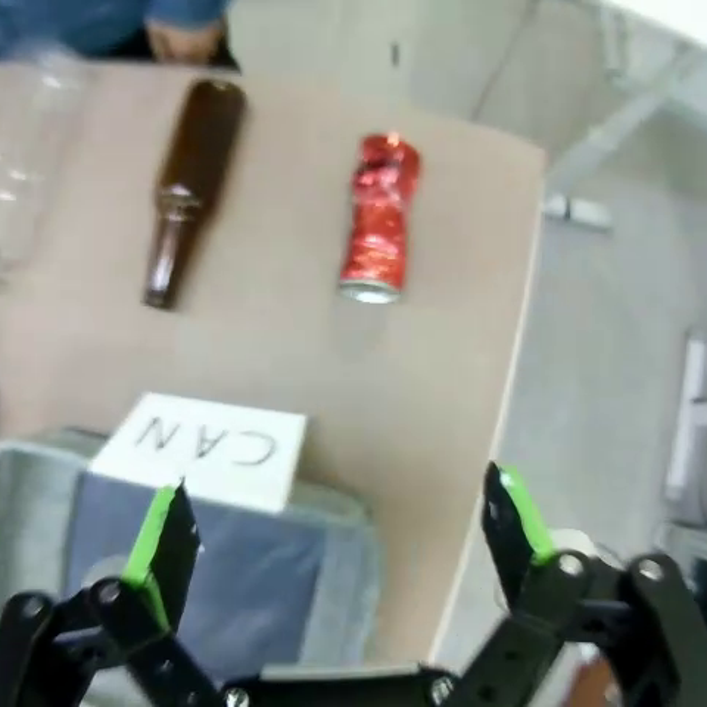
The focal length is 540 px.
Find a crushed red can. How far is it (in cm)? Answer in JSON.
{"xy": [376, 221], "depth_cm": 39.2}
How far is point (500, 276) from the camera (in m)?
0.432
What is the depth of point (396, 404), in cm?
42.5
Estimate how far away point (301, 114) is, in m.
0.441
